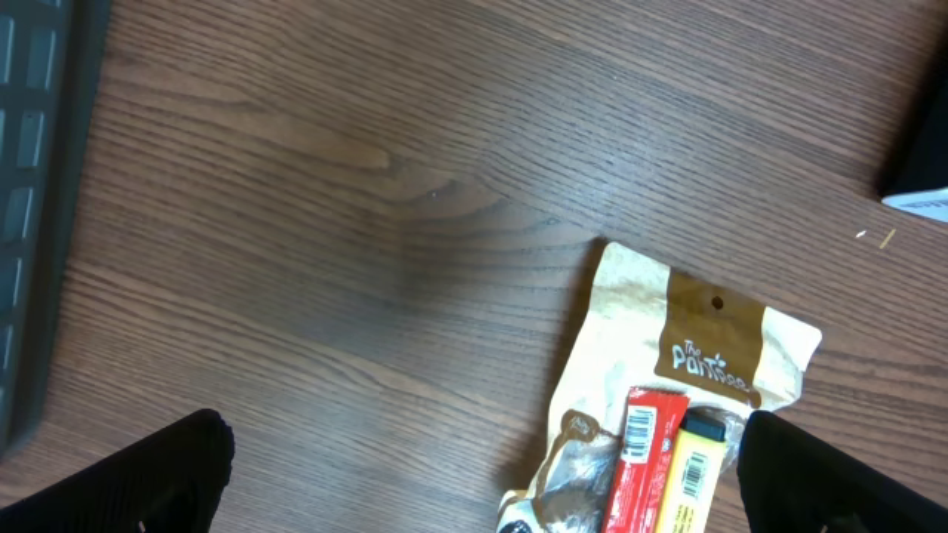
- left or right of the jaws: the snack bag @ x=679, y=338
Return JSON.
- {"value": "right"}
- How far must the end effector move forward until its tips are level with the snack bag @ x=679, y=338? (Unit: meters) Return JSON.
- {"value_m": 0.15}
